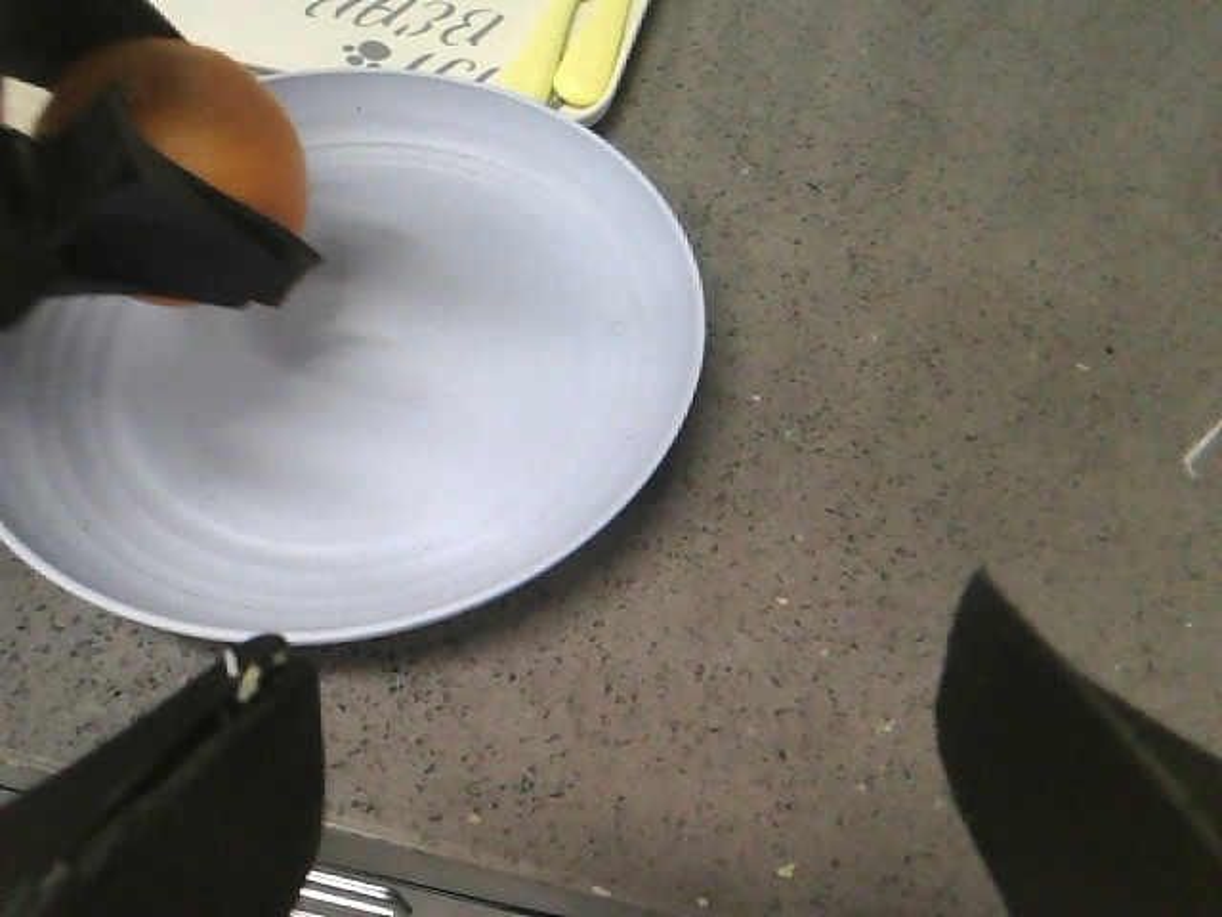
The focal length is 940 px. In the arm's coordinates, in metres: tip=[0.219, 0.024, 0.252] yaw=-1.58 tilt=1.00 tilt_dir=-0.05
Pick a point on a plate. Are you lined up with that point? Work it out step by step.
Plate: at (346, 463)
Going straight down, the gripper lands at: (594, 912)
Error right in the image ≈ -0.076 m
Error up in the image ≈ 0.122 m
Image right, in the arm's axes = (cos(yaw), sin(yaw)) = (cos(-1.58), sin(-1.58)) = (-0.009, -1.000)
Image up, in the arm's axes = (-sin(yaw), cos(yaw)) = (1.000, -0.009)
Move = error right · image right + error up · image up = -0.076 · (-0.009, -1.000) + 0.122 · (1.000, -0.009) = (0.123, 0.075) m
New position = tip + move = (0.219, 0.024) + (0.123, 0.075) = (0.342, 0.099) m
Distance to move = √(0.123² + 0.075²) = 0.144 m
Lined up (within 0.02 m)? 0.144 ≥ 0.02, so no
